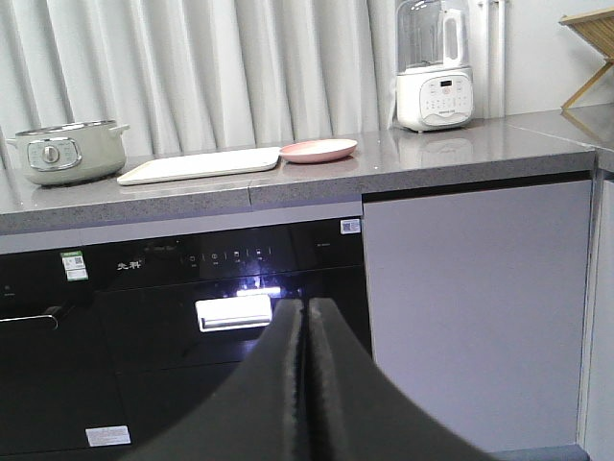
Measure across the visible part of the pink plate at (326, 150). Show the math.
True span ≈ 17.9 cm
Edge pixels: (280, 155), (355, 147)
Span in pixels = √((355 - 280)² + (155 - 147)²) = 75 px
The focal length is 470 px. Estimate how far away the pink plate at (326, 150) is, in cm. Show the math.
Depth = focal length × true span / span in pixels = 470 × 17.9 / 75 = 112.2 cm
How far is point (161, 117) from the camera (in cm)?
155.2
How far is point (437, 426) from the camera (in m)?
0.067
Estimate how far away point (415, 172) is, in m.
0.947
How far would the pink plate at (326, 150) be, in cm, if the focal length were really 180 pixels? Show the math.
Depth = focal length × true span / span in pixels = 180 × 17.9 / 75 = 43.0 cm
